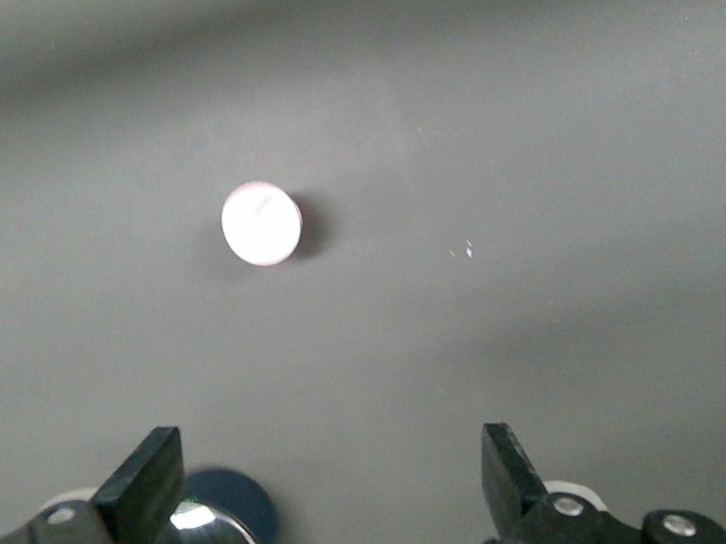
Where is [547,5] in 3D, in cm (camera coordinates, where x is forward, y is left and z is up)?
(54.3, -19.9, 28.6)

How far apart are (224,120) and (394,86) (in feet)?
0.637

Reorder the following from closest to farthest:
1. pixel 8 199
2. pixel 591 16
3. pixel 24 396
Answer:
pixel 591 16 < pixel 8 199 < pixel 24 396

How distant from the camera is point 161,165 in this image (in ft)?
1.931

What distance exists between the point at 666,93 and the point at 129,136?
0.602 meters

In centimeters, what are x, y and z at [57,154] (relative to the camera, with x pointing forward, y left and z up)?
(59.2, 35.3, 13.6)

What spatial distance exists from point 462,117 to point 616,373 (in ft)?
1.150

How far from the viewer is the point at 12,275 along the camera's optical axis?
0.617 meters

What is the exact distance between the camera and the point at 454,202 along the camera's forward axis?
58.2 cm

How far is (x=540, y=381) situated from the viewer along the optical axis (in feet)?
2.005

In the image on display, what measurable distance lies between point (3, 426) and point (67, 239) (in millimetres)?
259

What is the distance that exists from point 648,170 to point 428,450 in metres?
0.414

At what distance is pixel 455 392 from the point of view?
61.8cm

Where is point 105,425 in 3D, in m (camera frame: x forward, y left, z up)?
(0.643, 0.321, -0.191)

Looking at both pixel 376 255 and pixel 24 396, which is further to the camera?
pixel 24 396

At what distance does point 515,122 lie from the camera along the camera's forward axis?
564mm

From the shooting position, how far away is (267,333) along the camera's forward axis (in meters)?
0.616

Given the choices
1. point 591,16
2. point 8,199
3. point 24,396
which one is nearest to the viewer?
point 591,16

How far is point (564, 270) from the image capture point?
58.9 cm

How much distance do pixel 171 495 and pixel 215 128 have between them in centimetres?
50.3

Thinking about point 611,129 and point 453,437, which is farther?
point 453,437

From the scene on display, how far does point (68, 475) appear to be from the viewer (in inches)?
25.84

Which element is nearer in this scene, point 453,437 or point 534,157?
point 534,157
